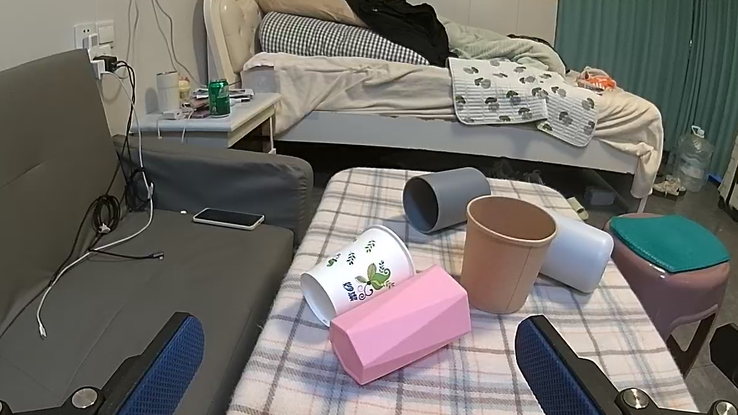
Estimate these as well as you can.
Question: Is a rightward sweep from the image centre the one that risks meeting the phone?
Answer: no

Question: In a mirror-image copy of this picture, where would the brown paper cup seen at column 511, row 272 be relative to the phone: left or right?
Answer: left

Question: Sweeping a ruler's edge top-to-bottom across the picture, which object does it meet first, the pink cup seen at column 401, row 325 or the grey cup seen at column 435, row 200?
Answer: the grey cup

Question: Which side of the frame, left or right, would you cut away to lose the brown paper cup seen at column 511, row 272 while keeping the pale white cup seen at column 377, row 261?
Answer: right

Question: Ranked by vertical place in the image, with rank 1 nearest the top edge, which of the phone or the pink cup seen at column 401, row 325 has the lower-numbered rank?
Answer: the phone

